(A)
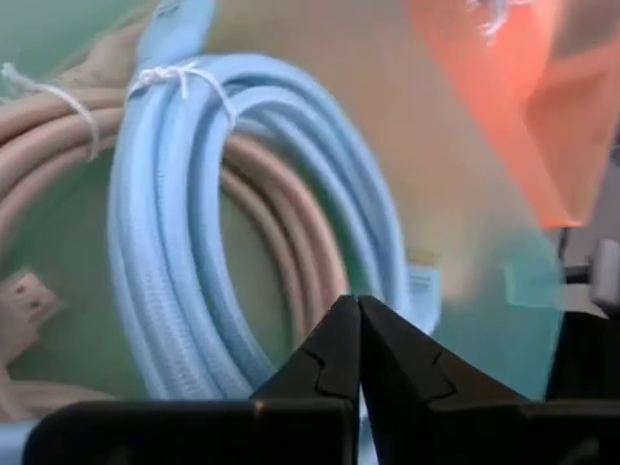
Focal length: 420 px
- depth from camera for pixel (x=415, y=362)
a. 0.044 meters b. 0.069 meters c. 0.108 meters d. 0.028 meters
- b
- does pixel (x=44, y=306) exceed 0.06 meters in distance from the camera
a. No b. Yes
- b
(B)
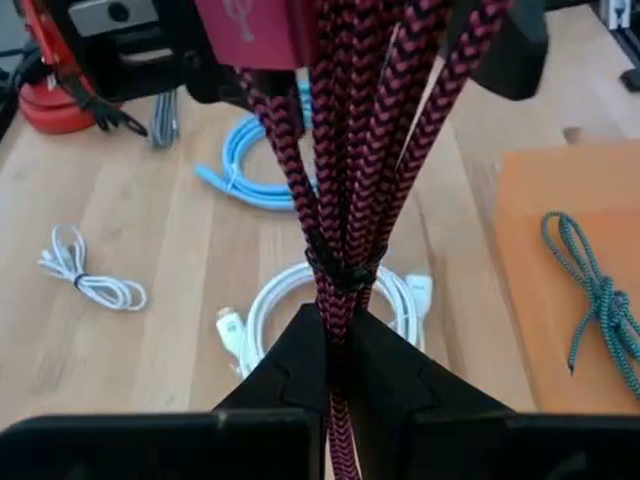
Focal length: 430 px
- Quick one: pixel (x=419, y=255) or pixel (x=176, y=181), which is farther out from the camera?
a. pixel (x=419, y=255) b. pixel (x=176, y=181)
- b
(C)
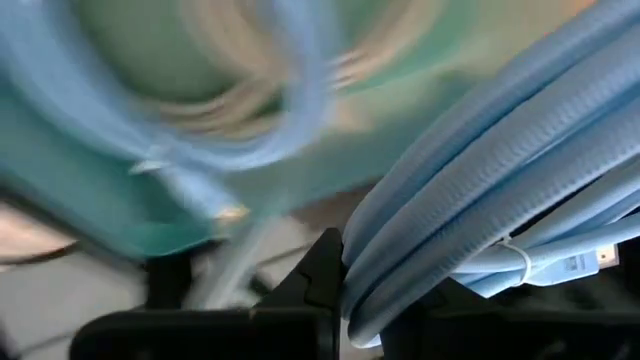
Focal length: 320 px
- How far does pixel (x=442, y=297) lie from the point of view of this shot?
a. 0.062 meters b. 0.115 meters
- a
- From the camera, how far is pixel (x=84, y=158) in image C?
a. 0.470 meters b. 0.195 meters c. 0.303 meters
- b
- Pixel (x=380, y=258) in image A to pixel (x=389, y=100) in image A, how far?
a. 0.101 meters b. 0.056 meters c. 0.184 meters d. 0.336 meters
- a
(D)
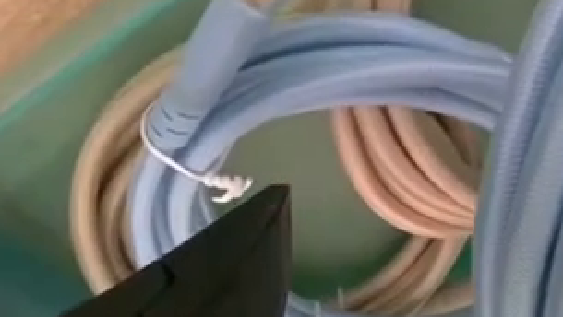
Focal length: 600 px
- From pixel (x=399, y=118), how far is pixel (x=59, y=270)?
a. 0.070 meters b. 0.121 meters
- b
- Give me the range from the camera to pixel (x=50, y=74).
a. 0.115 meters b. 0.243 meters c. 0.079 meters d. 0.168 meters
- d
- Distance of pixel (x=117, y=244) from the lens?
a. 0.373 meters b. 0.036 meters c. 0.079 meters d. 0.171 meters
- d
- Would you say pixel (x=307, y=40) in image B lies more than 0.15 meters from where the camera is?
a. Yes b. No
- b
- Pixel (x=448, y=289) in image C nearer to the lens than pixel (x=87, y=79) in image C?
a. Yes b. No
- a
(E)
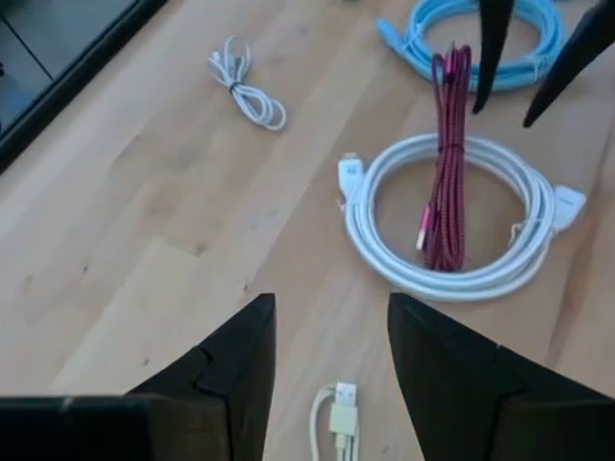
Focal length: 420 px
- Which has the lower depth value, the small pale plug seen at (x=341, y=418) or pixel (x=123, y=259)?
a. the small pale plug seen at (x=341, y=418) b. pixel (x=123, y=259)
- a
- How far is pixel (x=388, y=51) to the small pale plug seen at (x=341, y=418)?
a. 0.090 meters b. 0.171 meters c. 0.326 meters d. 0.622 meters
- c
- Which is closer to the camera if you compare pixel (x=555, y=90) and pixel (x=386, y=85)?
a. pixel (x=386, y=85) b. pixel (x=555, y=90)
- b
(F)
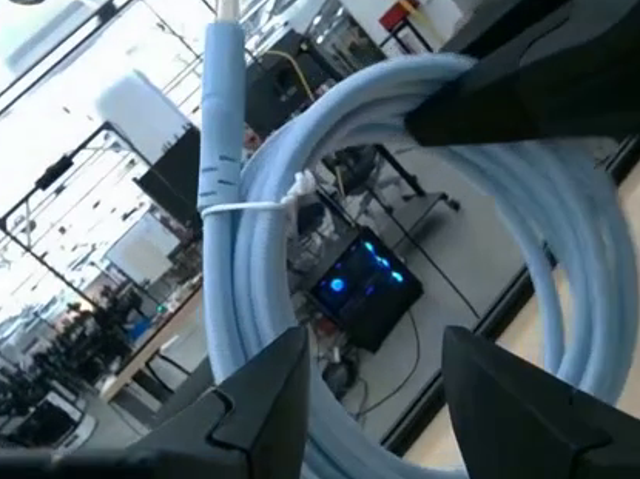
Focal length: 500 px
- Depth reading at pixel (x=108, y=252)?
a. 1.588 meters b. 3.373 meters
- b
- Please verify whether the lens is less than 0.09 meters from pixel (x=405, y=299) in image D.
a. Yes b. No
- b
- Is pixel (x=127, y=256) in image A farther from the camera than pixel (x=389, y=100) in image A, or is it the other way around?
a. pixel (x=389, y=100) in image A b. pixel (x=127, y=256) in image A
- a
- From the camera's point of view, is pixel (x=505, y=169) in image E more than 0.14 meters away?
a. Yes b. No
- a
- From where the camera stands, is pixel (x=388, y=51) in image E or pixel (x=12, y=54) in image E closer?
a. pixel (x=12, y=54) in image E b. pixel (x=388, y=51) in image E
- b
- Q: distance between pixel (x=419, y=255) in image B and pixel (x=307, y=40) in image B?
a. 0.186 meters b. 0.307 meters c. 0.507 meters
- b
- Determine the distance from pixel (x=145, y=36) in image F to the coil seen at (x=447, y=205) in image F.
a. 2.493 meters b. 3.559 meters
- a
